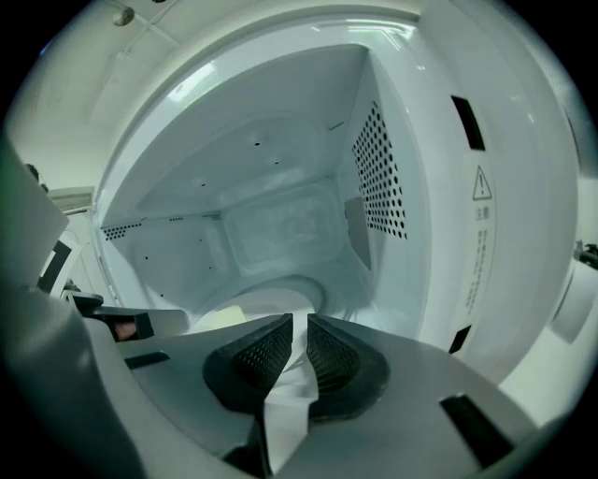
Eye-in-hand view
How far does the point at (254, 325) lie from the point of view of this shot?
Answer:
Around 8.1 centimeters.
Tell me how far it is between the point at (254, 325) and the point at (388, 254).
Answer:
Around 9.5 centimeters.
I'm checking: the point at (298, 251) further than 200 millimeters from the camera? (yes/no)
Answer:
Yes.
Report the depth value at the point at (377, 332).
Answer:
Around 6.9 centimeters.
